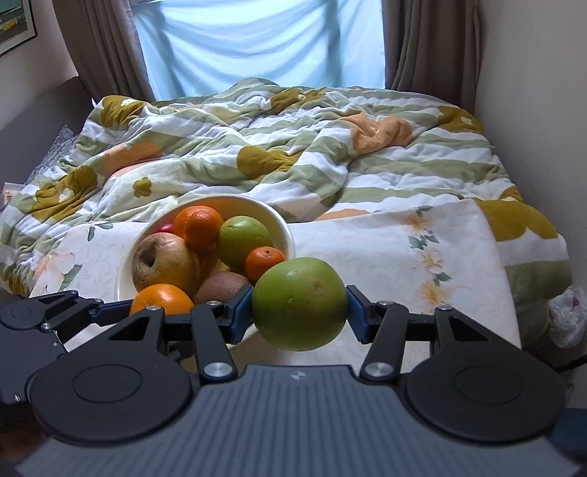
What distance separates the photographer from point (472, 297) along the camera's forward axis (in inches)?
8.61

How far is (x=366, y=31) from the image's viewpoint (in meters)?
1.048

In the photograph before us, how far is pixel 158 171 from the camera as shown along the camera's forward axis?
69.3 cm

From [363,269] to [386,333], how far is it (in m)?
0.193

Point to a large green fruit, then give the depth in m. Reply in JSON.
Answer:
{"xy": [299, 303], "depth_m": 0.112}

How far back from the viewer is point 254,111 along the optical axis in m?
0.945

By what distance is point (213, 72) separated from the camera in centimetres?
126.0

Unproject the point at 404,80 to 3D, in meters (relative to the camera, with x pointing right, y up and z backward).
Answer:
(0.488, 0.660, -1.053)

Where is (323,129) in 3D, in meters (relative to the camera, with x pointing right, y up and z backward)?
(0.073, 0.261, -0.714)

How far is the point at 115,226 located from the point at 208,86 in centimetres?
124.5

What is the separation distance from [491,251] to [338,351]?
0.632ft

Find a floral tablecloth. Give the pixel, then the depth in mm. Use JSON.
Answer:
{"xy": [422, 264], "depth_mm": 256}

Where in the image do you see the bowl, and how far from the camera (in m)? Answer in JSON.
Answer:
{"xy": [283, 228], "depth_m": 0.265}

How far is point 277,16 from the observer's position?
1.032m

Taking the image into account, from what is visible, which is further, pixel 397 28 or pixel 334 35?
pixel 334 35

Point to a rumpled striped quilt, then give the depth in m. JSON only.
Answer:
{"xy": [294, 147], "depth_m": 0.748}

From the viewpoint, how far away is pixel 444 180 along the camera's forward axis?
59.5 cm

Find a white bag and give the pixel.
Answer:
(567, 316)

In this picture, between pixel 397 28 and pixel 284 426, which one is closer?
pixel 284 426

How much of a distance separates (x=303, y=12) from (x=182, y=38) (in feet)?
2.129

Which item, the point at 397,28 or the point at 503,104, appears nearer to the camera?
the point at 503,104

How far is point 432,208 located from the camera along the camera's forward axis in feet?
0.980
